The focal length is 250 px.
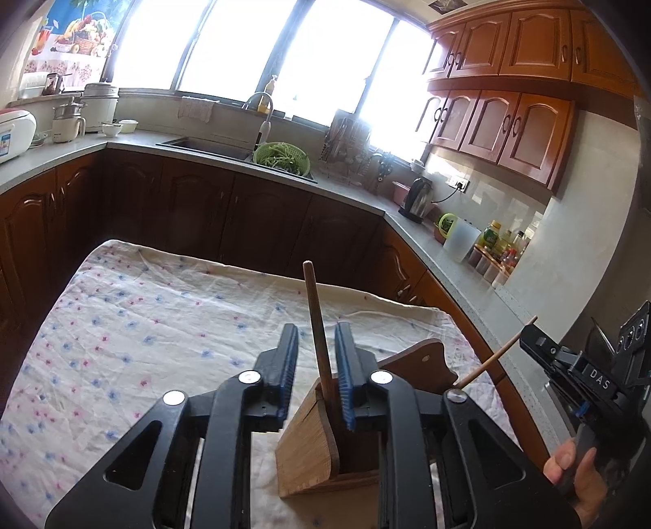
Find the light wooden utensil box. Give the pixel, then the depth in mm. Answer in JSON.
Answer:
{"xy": [304, 452], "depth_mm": 145}

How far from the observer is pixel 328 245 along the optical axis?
4.077 feet

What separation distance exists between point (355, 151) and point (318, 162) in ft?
0.755

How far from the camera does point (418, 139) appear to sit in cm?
144.5

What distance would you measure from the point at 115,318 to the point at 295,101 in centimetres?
160.2

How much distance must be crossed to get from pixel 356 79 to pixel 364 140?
1.964 feet

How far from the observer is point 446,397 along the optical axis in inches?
2.52

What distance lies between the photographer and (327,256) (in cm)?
127.4

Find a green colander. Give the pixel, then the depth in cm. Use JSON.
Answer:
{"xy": [281, 158], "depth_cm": 123.9}

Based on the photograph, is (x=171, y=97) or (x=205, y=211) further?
(x=171, y=97)

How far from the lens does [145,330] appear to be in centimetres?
27.0

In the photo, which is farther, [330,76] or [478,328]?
[330,76]

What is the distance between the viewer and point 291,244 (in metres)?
1.220

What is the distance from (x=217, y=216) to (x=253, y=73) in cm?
112.4

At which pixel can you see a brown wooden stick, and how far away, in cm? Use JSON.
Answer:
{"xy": [318, 326], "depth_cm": 12.6}

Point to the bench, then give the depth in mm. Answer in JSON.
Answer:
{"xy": [121, 326], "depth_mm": 256}

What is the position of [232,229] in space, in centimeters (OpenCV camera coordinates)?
(-38.0, -17.7, 113.7)

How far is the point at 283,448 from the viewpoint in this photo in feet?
0.630

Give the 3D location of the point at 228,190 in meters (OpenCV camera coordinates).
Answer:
(-0.375, -0.338, 1.030)

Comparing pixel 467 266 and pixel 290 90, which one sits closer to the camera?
pixel 467 266

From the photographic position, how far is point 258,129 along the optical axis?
4.459 feet
